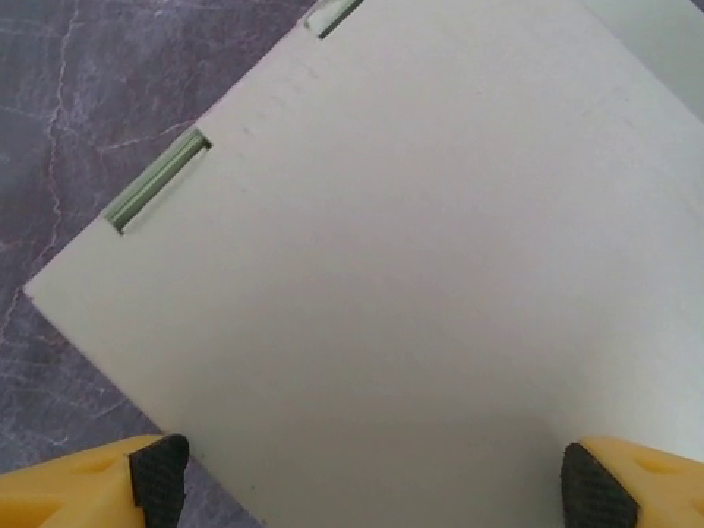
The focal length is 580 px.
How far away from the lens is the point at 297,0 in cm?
13.6

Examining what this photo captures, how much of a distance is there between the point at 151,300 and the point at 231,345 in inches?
0.58

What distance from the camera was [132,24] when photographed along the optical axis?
0.437 ft

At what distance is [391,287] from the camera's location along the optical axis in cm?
9.4

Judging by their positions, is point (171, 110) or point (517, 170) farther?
point (171, 110)

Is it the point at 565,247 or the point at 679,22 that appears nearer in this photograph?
the point at 565,247

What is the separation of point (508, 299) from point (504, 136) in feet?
0.089

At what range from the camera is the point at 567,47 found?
0.318 feet

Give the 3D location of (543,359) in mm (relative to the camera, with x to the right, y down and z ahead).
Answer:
(32, 16, 94)

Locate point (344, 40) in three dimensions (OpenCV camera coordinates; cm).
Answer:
(-0.1, -3.8, 9.6)

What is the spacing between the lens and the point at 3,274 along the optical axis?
130 millimetres

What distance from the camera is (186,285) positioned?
93 millimetres

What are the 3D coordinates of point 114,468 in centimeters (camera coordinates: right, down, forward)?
(-3.2, 2.7, 7.8)

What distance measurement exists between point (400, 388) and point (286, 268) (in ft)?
0.088

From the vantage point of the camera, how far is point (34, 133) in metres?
0.131

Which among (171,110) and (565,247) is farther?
(171,110)

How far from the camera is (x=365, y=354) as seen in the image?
0.307 ft

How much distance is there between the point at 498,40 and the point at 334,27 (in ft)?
0.092

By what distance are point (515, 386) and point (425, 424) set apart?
0.053 ft

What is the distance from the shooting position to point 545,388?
0.094m

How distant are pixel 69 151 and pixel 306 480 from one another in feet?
0.301
